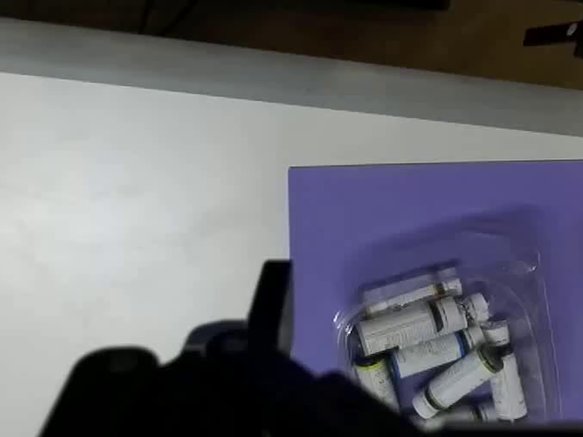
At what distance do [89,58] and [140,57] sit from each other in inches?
1.31

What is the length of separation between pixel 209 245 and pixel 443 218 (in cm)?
17.9

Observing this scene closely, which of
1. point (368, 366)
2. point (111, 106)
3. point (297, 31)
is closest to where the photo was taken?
point (111, 106)

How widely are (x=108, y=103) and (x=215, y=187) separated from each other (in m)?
0.09

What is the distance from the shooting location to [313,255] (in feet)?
1.57

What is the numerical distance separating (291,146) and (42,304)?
0.21 metres

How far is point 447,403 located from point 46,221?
32.6 centimetres

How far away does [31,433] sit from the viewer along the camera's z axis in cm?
50.3

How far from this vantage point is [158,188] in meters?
0.46

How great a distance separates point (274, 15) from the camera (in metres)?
1.30

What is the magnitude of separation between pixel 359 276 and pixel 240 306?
0.09m

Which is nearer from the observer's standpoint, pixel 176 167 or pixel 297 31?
pixel 176 167

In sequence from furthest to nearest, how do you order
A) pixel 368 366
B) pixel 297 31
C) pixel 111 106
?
pixel 297 31, pixel 368 366, pixel 111 106

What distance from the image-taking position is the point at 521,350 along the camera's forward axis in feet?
1.65

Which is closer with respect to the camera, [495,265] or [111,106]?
[111,106]

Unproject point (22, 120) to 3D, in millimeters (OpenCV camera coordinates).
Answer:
(-179, -66, 442)

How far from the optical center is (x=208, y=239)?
0.47m

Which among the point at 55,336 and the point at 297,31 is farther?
the point at 297,31

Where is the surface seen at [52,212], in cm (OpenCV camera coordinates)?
(-16.6, -0.5, 46.0)

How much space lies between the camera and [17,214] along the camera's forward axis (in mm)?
459

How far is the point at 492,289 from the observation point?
1.617 feet

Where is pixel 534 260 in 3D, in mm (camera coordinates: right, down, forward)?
(195, 34, 494)

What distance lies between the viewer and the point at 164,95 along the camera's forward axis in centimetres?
44.4
